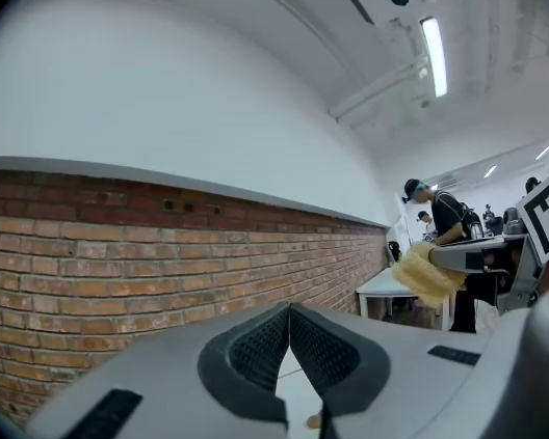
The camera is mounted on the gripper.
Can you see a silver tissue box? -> No.
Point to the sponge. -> (423, 271)
